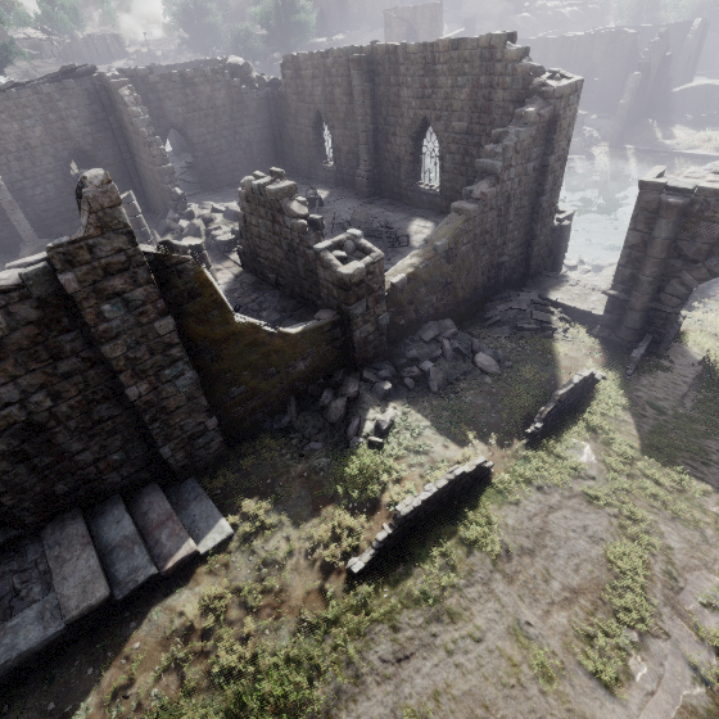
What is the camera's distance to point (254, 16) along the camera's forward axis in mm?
66915

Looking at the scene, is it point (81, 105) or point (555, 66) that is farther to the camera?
point (555, 66)

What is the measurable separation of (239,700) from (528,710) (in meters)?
4.44

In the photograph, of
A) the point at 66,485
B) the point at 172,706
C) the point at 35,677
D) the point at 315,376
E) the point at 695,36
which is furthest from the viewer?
the point at 695,36

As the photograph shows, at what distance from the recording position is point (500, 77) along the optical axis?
48.0 feet

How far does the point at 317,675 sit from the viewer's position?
6923mm

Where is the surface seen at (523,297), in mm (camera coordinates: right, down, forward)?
(6517, -2504, 16158)

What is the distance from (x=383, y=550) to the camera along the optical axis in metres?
8.36

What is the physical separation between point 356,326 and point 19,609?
29.4 ft

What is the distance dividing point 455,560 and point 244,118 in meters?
27.9

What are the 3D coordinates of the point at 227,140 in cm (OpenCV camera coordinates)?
(-846, -1412, 2589)

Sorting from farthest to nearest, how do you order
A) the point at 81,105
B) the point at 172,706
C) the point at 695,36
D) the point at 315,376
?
the point at 695,36 → the point at 81,105 → the point at 315,376 → the point at 172,706

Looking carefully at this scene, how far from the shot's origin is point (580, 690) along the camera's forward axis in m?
6.56

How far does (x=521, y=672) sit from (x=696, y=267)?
1188cm

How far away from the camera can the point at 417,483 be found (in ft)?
32.3

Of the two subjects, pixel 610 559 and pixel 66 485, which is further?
pixel 66 485

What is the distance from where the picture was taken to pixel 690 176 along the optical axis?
1233cm

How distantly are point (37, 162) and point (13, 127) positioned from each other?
1.65 m

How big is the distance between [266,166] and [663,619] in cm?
3011

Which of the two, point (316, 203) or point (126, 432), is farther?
point (316, 203)

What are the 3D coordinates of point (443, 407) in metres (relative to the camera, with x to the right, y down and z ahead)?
(2.43, 1.37, 11.91)

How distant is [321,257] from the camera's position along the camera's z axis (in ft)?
36.1

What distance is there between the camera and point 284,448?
36.0ft
